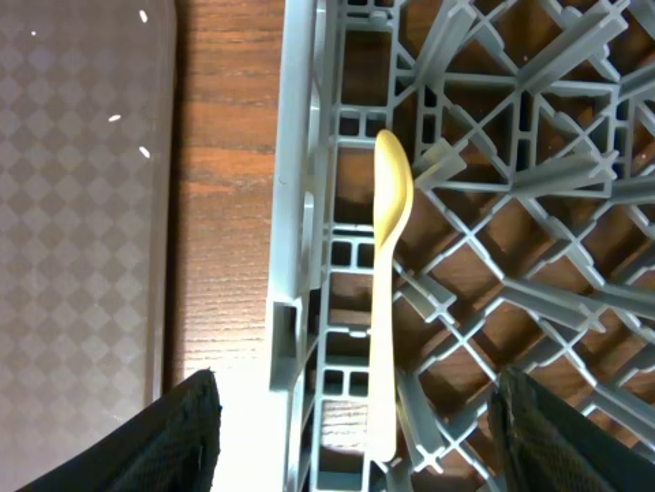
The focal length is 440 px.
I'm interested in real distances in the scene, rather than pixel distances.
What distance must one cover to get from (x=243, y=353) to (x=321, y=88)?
0.152 m

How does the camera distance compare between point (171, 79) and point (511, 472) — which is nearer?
point (511, 472)

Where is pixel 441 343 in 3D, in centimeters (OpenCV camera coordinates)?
(6.1, 5.2, 23.3)

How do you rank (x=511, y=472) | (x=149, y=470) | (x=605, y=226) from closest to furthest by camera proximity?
(x=149, y=470) → (x=511, y=472) → (x=605, y=226)

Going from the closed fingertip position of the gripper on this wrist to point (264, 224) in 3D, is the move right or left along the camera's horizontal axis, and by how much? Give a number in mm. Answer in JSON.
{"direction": "left", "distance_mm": 40}

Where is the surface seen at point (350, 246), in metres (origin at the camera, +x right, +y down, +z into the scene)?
(0.012, 0.000, 0.233)

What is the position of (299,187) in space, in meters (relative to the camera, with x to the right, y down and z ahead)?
(-0.009, -0.019, 0.148)

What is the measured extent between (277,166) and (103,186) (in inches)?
5.89

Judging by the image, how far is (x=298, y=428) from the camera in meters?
0.171

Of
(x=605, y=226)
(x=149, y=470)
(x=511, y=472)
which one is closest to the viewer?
(x=149, y=470)

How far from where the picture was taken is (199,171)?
25.0 cm

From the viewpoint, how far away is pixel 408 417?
17.9 cm

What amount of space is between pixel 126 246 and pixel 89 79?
0.308 ft

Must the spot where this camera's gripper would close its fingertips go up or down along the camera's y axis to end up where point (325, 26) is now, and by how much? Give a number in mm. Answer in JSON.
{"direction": "up", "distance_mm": 117}

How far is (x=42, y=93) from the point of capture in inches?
9.86

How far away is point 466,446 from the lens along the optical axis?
230 millimetres

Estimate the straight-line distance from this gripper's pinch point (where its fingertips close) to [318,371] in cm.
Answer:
14.1

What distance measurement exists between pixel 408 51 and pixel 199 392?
21.3 centimetres

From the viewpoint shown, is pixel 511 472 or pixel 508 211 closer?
pixel 511 472

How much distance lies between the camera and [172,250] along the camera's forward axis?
253 millimetres

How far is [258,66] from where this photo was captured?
0.247m

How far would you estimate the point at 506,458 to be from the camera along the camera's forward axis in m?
0.086

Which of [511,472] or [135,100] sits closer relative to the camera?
[511,472]

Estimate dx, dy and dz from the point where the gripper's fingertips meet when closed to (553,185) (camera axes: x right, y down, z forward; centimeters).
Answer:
(8.8, -5.9, 8.1)

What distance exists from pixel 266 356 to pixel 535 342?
16.5 cm

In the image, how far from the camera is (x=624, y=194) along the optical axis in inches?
8.25

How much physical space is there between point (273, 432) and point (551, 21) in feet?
0.800
